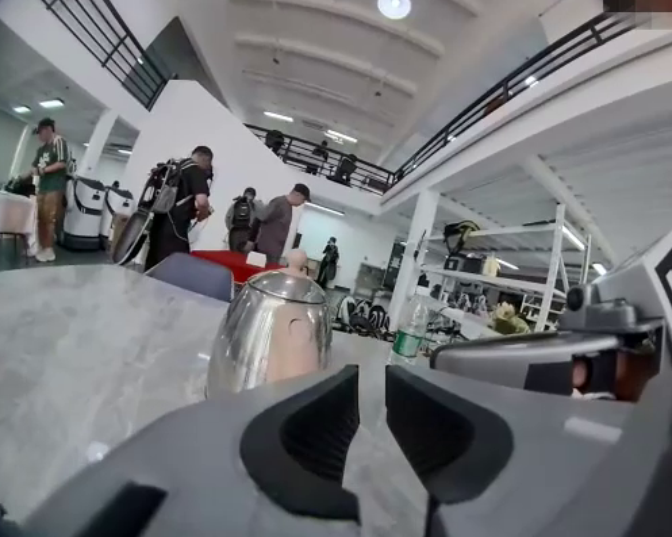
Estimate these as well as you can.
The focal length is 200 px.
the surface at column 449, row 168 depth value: 221 centimeters
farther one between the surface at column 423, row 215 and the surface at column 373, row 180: the surface at column 373, row 180
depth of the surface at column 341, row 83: 472 centimeters
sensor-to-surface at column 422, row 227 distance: 282 centimeters
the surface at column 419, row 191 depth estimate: 302 centimeters
